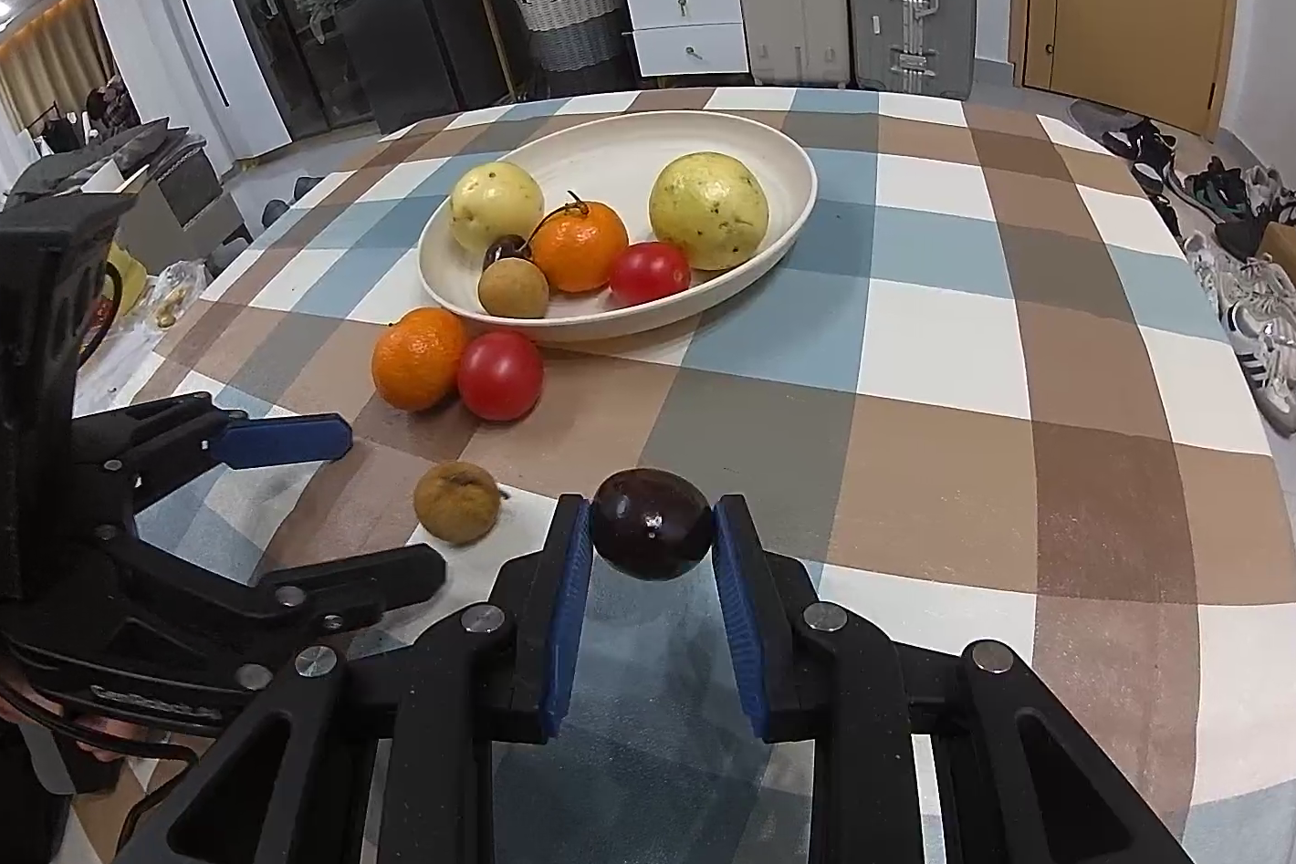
[request] Tearing strips off a print of this image starting at its bottom, which of the red tomato located at 498,377 or the green-yellow fruit located at 706,200 is torn away first?
[reply] the red tomato
[request] If a robot mixed up left and right and fetched what it thought was the right one of the red tomato located at 498,377 and the green-yellow fruit located at 706,200 in this image, which would it bring, the green-yellow fruit located at 706,200 or the red tomato located at 498,377?
[reply] the red tomato
[request] To slide the green-yellow fruit located at 706,200 toward the red tomato located at 498,377, which way should I push it, right or left, from the camera's view?
[reply] left
